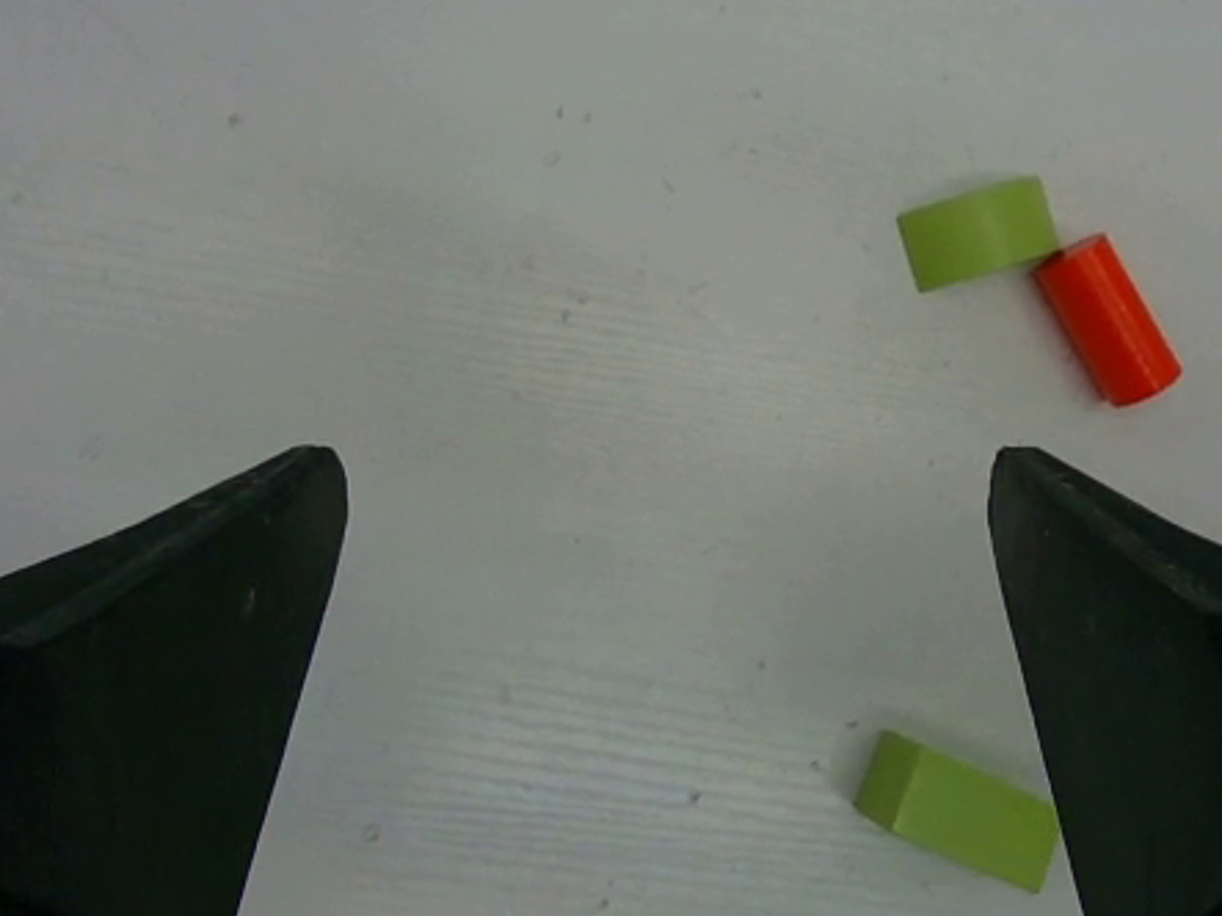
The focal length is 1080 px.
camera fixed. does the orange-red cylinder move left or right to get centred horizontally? left
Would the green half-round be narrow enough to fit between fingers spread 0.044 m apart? Yes.
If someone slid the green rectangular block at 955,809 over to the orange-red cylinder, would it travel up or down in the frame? up
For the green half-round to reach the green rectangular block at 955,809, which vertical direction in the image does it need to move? down
